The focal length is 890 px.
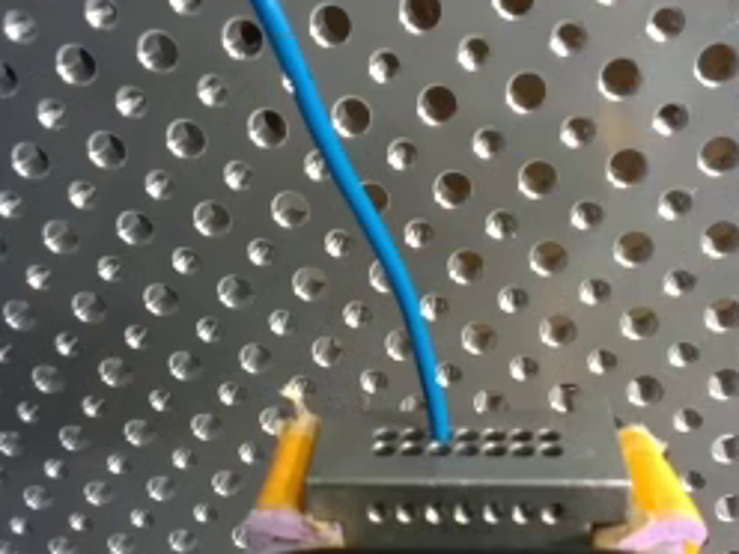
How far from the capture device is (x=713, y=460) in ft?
0.748

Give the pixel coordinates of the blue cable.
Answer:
[338,162]

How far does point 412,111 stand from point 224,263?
6.3cm

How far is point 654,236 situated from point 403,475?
4.33 inches

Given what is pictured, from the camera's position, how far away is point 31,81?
0.218m

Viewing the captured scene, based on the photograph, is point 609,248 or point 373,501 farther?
point 609,248

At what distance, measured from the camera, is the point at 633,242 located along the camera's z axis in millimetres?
210

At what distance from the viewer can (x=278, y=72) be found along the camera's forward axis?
206 millimetres

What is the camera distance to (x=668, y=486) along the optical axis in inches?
4.91

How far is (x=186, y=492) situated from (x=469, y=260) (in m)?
0.113

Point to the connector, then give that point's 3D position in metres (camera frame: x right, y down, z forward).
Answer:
[463, 498], at (0.013, 0.030, 0.120)

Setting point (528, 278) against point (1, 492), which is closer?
point (528, 278)

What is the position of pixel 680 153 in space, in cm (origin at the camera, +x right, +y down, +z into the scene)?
(6.9, -2.8, 19.6)

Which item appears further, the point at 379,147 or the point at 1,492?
the point at 1,492

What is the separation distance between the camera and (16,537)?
28.7cm

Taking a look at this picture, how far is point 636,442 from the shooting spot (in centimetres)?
13.5

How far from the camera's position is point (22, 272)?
0.796 feet

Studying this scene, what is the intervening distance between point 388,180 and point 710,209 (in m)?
0.074

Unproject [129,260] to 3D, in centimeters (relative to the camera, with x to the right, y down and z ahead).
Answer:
(-6.0, -0.4, 23.5)
